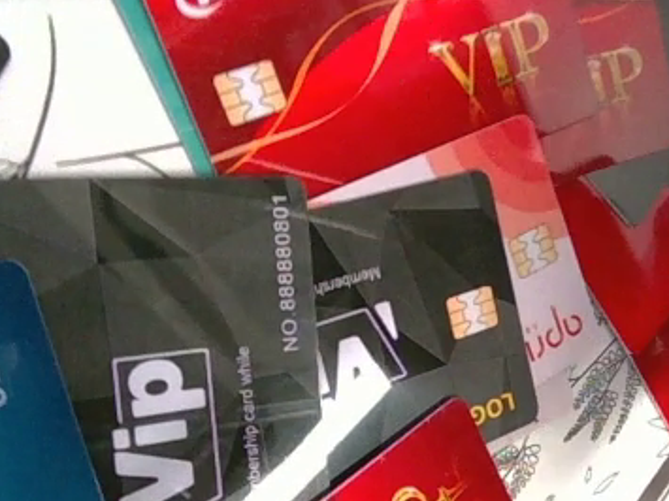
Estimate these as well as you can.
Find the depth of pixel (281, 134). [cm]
14.7 cm.
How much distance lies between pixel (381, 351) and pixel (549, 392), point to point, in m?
It's about 0.044 m.
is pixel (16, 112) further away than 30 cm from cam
No
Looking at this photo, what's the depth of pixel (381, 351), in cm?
Estimated at 15.3 cm.
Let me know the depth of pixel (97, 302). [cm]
Close to 13.3 cm.
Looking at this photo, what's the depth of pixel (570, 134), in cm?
17.4 cm.
